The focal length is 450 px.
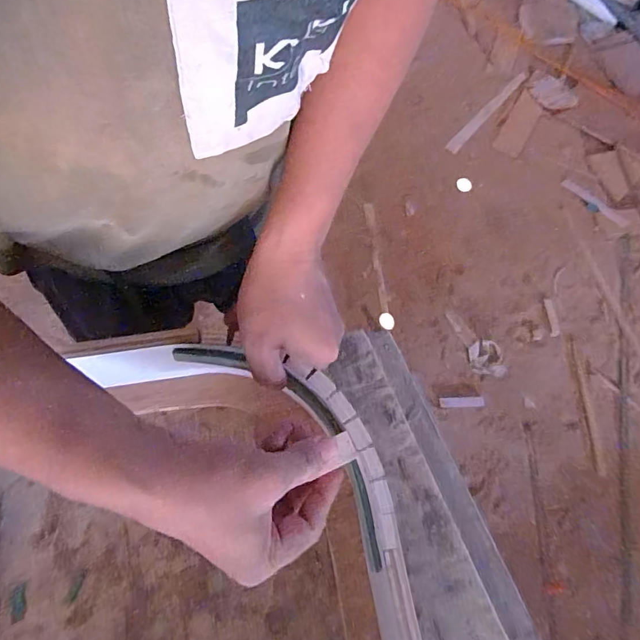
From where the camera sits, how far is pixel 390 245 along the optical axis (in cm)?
142.1

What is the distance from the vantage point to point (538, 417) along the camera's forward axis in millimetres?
1251

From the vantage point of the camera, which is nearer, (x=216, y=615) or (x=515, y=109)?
(x=216, y=615)

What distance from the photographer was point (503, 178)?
1.563 m

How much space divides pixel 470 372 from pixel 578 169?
0.852m

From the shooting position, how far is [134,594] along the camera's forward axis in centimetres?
37.6

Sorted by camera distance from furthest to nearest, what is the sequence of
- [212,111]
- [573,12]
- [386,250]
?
[573,12]
[386,250]
[212,111]

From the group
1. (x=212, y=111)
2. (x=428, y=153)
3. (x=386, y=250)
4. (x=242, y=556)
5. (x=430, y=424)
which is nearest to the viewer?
(x=212, y=111)

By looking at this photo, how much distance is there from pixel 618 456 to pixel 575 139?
1.091 metres

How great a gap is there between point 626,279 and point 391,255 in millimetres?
704

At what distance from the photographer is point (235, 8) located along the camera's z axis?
0.534 ft

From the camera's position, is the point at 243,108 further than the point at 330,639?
No

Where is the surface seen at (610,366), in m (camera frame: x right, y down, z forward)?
(0.802, 0.120, 1.306)

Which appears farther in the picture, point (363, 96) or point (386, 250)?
point (386, 250)

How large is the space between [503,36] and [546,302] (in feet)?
3.759

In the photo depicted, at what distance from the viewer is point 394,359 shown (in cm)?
49.2

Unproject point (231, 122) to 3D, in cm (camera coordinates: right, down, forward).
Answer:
(-4.7, -10.6, 22.8)

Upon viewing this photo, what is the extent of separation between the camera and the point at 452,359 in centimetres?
132.0

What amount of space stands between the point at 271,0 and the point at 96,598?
0.436 meters

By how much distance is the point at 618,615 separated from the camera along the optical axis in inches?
43.58

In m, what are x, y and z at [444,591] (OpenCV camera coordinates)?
(0.101, 0.221, 0.397)

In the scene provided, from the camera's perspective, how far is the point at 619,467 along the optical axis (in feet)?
3.974

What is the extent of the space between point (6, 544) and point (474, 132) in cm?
172.4
